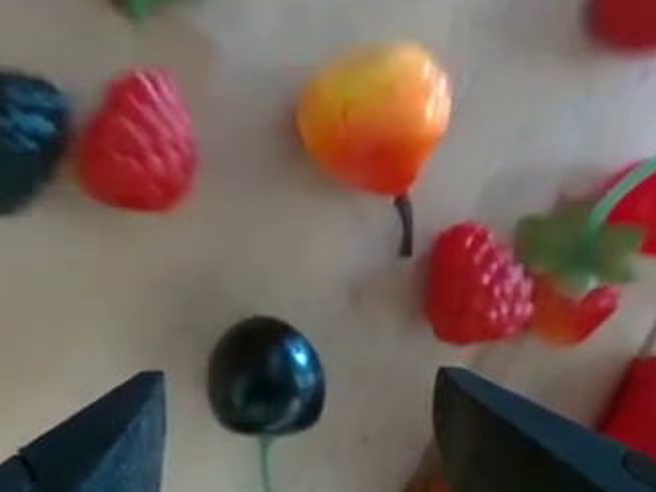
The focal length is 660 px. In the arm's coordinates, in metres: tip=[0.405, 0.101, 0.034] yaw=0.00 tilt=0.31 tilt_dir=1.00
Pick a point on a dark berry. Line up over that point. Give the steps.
Dark berry: pixel (9, 107)
Spot straight below the gripper: (284, 375)
Gap right in the picture ≈ -0.051 m
Gap up in the picture ≈ 0.050 m
Picture right, in the arm's axes = (cos(yaw), sin(yaw)) = (cos(0.00), sin(0.00)) = (1.000, 0.000)
Picture up, in the arm's axes = (-sin(yaw), cos(yaw)) = (0.000, 1.000)
Move = gap right × picture right + gap up × picture up = -0.051 × (1.000, 0.000) + 0.050 × (0.000, 1.000) = (-0.051, 0.050) m
Target = tip + move = (0.405, 0.101) + (-0.051, 0.050) = (0.354, 0.151) m
Distance to move = √((-0.051)² + 0.050²) = 0.071 m
Lined up already (within 0.02 m)? 0.071 ≥ 0.02, so no
